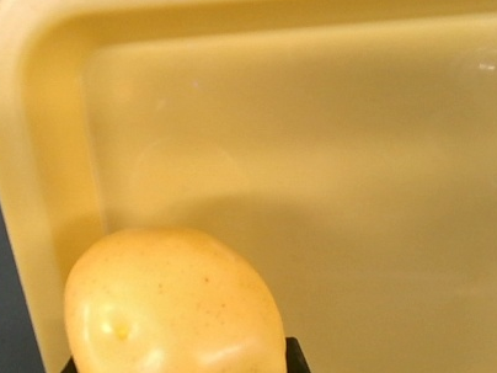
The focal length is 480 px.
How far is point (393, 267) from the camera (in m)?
0.184
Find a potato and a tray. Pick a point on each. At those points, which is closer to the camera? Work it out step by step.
Potato: pixel (172, 319), depth: about 11.6 cm
Tray: pixel (374, 108), depth: about 16.4 cm
Depths: 11.6 < 16.4
Answer: potato
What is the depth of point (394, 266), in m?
0.184
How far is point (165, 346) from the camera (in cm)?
11.4
